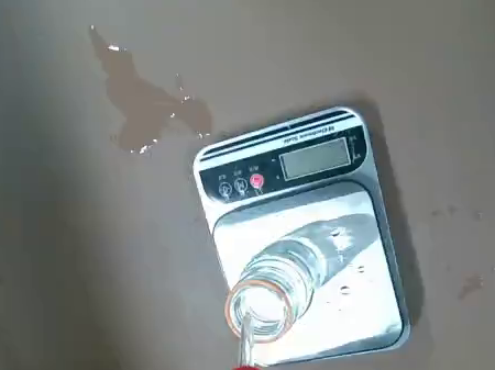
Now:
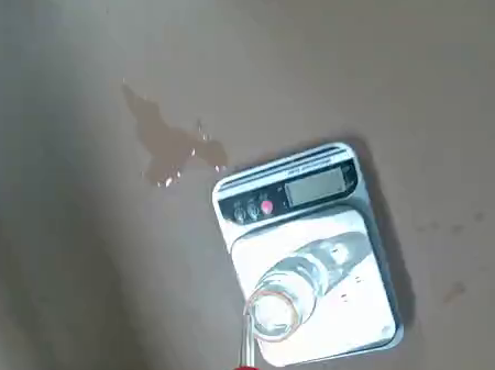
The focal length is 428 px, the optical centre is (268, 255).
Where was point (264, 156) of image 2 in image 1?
[256, 120]
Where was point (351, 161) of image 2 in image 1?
[359, 130]
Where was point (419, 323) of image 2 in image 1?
[427, 320]
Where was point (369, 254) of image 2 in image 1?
[375, 240]
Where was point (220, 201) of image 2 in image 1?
[202, 172]
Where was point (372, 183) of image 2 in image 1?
[381, 157]
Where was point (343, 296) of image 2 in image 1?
[344, 289]
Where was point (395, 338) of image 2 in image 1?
[401, 338]
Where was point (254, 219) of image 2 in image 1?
[242, 195]
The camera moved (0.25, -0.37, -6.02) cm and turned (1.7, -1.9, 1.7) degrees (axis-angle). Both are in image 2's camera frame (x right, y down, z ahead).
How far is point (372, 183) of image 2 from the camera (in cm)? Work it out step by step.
Same point in image 1: (381, 157)
Lens distortion: small
Without the rotation = (381, 157) rotated by (-1.7, 1.9, -1.7) degrees = (393, 166)
Disparity in x = 393 - 372 = 21 px
Pixels from centre = 393 - 268 = 125 px
Depth = (focal length × move right - pixels from centre × move ahead) / disparity = (428 × 0.25 - 125 × (-6.02)) / 21 = (107 - (-752.5)) / 21 = 859.5 / 21 = 40.9 cm
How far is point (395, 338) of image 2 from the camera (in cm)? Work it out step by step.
Same point in image 1: (401, 338)
Lens distortion: small
Without the rotation = (401, 338) rotated by (-1.7, 1.9, -1.7) degrees = (420, 348)
Disparity in x = 420 - 395 = 25 px
Pixels from centre = 420 - 268 = 152 px
Depth = (focal length × move right - pixels from centre × move ahead) / disparity = (428 × 0.25 - 152 × (-6.02)) / 25 = (107 - (-915.04)) / 25 = 1022.04 / 25 = 40.9 cm
